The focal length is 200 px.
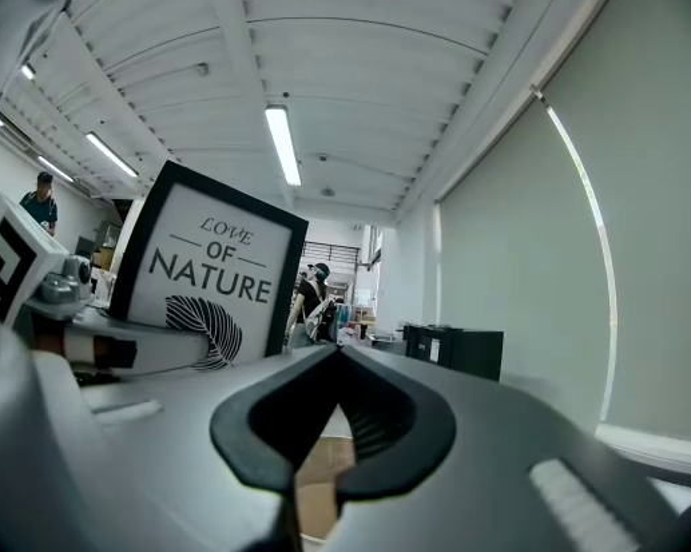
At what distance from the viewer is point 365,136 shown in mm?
1873

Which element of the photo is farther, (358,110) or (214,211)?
(358,110)

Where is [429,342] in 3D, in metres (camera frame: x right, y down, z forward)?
(0.428, 0.350, 0.990)

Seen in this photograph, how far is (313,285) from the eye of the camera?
6.960 ft

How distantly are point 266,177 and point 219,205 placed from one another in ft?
10.681

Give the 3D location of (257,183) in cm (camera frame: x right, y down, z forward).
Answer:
(-152.8, -155.5, 303.8)

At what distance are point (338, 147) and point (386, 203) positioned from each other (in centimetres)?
148.1

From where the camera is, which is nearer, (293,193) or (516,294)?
(516,294)

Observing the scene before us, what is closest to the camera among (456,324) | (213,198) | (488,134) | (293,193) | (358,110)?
(213,198)

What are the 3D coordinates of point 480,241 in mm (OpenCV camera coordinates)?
(1202, -275, 1583)

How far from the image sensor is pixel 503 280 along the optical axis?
4.257 ft

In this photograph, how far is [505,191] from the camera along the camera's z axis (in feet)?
4.094

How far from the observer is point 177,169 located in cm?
14.1

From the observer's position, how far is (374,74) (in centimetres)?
114.0

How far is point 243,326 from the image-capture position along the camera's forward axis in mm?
183

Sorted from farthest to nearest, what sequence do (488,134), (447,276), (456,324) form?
1. (447,276)
2. (456,324)
3. (488,134)

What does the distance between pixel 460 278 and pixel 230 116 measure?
3.046 meters

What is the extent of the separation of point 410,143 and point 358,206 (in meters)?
1.670

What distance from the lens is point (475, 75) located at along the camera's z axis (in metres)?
0.971

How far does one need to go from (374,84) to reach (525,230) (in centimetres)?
165.8

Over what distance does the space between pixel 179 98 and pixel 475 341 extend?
332.1cm

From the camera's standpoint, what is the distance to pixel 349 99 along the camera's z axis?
4.655 ft

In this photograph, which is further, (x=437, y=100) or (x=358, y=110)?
(x=358, y=110)
